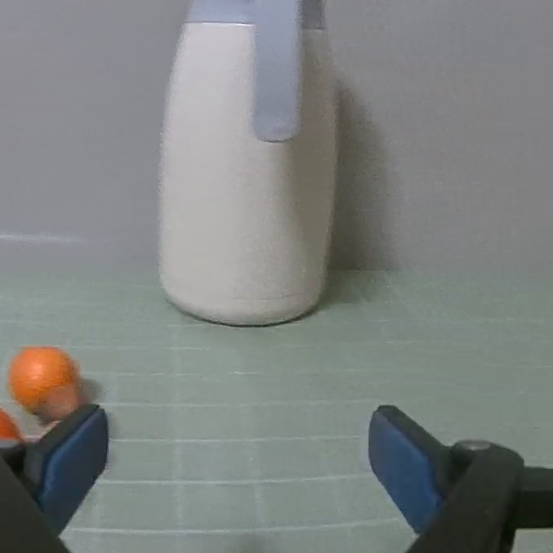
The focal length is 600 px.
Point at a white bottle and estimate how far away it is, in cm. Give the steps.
Position in the image: (238, 158)
Endpoints: (164, 127), (335, 134)
Size in the image = sqrt((335 - 164)^2 + (134 - 127)^2) = 171 px
Real size: about 11.8 cm
Depth = focal length * real size / size in the image = 600 * 11.8 / 171 = 41.4 cm
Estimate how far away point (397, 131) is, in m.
0.519
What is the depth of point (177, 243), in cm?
42.7
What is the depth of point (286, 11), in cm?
32.1
